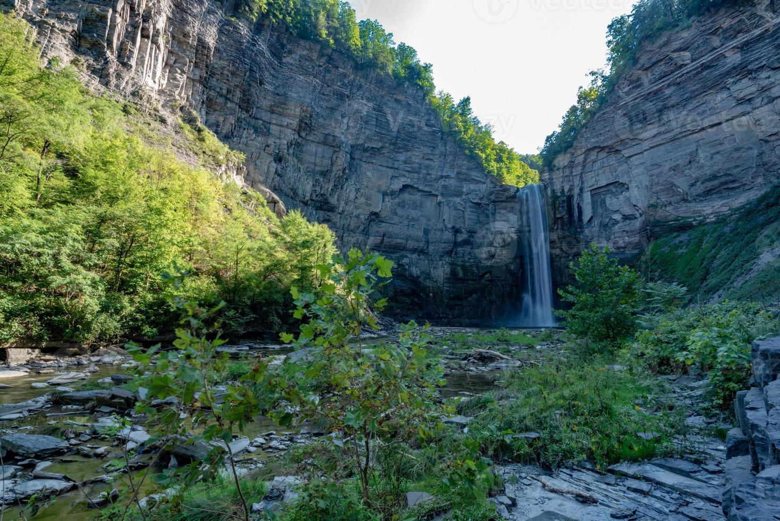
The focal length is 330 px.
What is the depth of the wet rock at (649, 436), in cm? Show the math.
Edge pixels: (637, 435), (659, 434)
Actual size: about 27.7 cm
Apparent size = sqrt((659 - 637)^2 + (435 - 434)^2) = 22 px
Distance from the camera = focal length * actual size / apparent size = 330 * 27.7 / 22 = 415.5 cm
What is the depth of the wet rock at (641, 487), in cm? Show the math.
Edge pixels: (626, 484), (652, 489)
Actual size: about 26.7 cm
Apparent size = sqrt((652 - 626)^2 + (489 - 484)^2) = 26 px
Distance from the camera = focal length * actual size / apparent size = 330 * 26.7 / 26 = 338.9 cm
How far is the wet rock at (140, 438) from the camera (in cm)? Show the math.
Edge pixels: (127, 438), (149, 437)
Actual size: about 33.5 cm
Apparent size = sqrt((149 - 127)^2 + (438 - 437)^2) = 22 px
Distance from the camera = focal length * actual size / apparent size = 330 * 33.5 / 22 = 502.5 cm
